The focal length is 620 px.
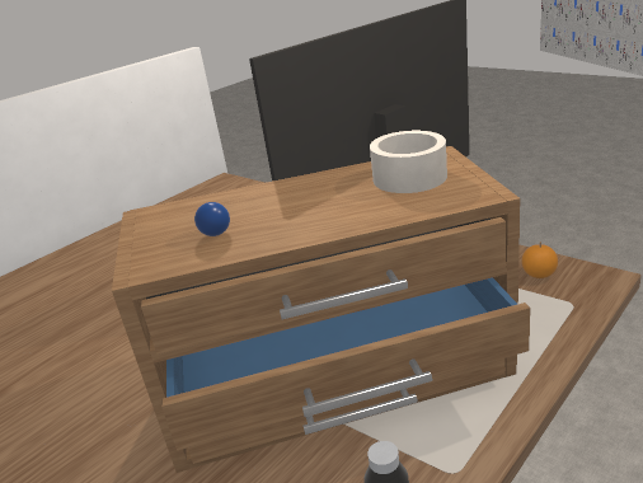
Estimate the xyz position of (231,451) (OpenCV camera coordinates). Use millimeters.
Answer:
(-109, 258, 766)

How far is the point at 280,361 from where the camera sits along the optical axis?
77.3 centimetres

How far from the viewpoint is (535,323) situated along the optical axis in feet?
3.042

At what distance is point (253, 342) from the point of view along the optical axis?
81.6 cm

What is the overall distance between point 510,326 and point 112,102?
3.481 ft

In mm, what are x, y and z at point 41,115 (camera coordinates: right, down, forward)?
(-566, -256, 1301)

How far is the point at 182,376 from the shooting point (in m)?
0.766

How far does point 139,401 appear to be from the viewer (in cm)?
90.7

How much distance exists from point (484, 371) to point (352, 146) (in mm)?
431

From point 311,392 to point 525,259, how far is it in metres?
0.512

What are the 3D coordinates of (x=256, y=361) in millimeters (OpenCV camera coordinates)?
(-81, 150, 780)

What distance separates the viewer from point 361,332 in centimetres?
80.1

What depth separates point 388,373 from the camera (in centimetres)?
68.7

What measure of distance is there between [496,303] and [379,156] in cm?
23.5

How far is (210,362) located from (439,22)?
0.719 meters

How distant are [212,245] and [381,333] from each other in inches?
9.63

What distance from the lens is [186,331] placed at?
0.677m

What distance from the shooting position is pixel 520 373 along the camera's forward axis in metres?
0.837
